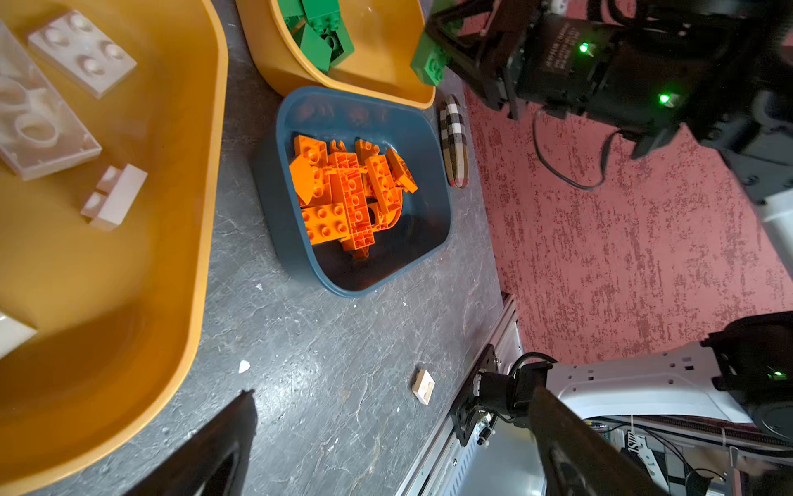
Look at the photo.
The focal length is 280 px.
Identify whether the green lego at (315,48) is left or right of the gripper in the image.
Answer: Left
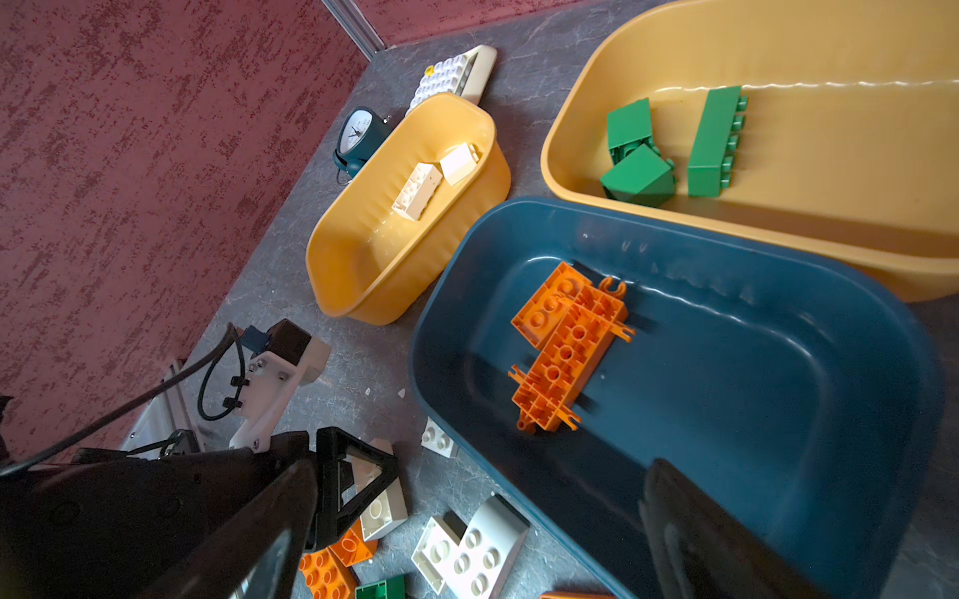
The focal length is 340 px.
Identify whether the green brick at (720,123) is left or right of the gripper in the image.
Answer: Right
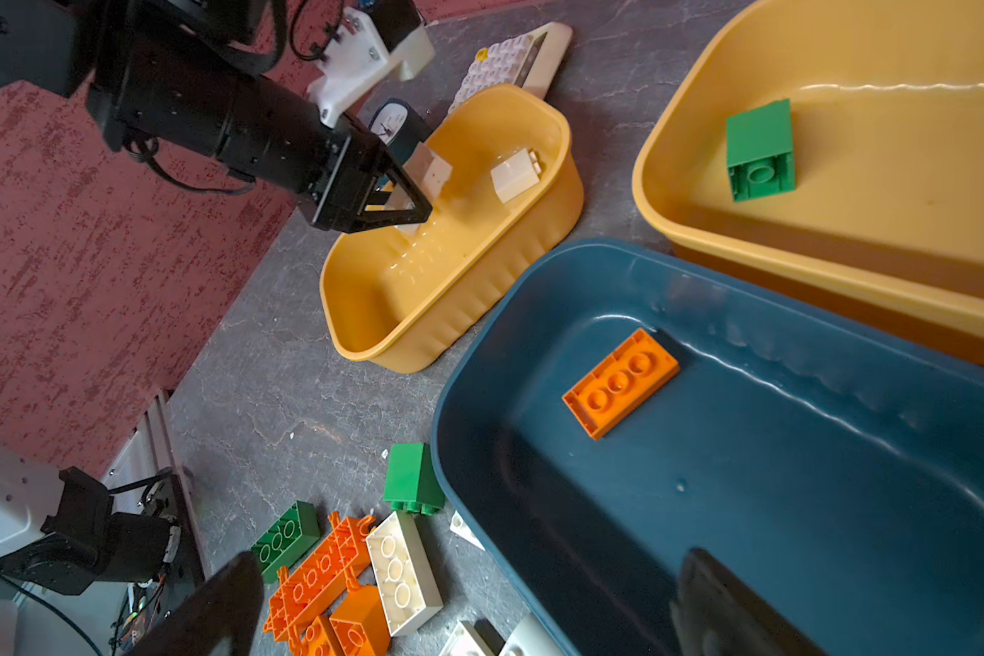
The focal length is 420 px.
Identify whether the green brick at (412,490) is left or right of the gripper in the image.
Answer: Left
